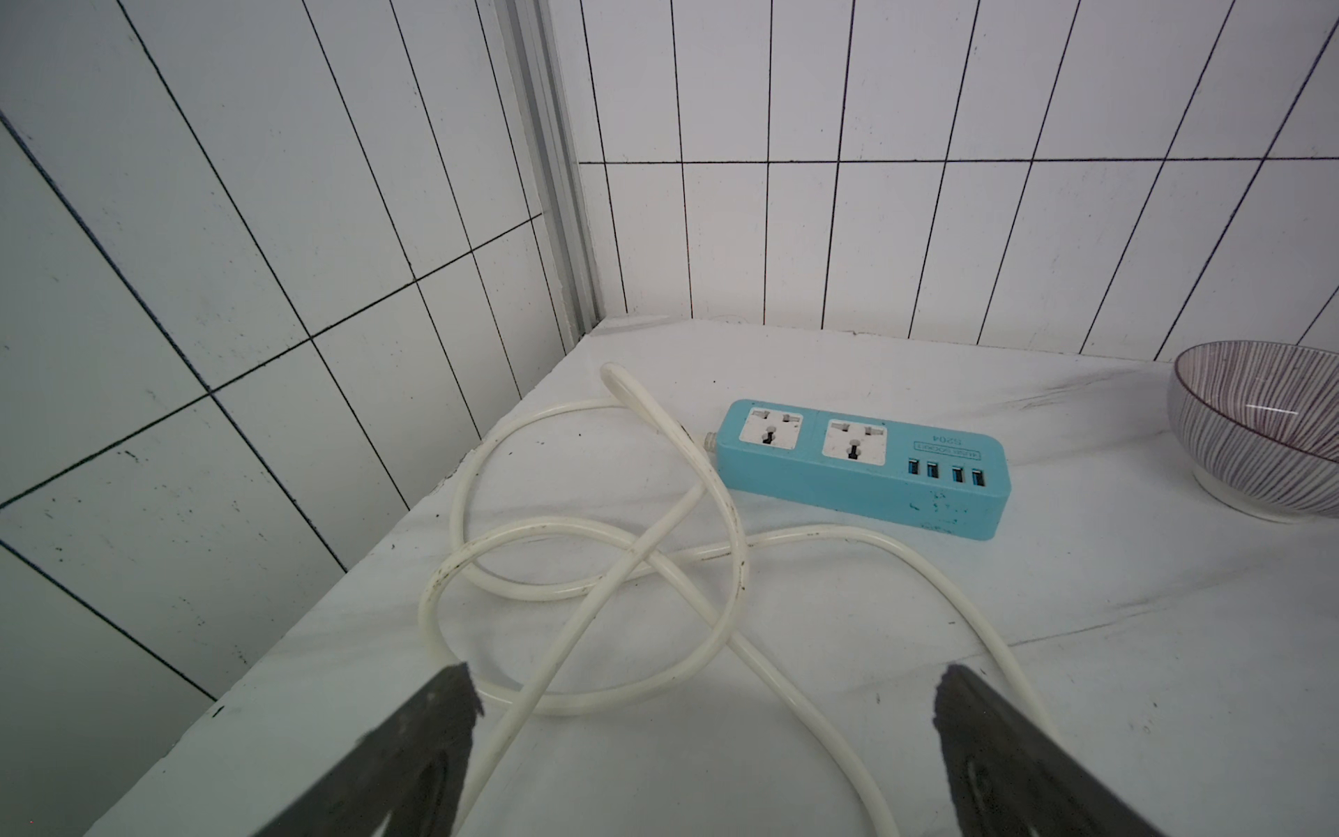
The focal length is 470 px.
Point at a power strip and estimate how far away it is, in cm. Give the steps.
Pixel: (913, 475)
Endpoints: (853, 512), (872, 418)
Size in the image = sqrt((872 - 853)**2 + (512 - 418)**2) = 96 px
Physical size ~ 5.4 cm
Depth = focal length * physical size / size in the image = 470 * 5.4 / 96 = 26.4 cm
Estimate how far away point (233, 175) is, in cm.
23.0
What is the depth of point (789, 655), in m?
0.210
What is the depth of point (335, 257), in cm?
28.1
